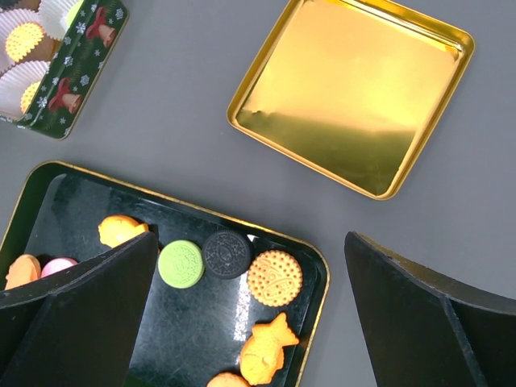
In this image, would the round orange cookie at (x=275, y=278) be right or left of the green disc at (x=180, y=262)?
right

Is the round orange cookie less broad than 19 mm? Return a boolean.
false

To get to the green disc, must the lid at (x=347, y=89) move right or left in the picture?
left

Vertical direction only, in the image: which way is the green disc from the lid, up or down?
down

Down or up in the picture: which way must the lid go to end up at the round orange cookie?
down

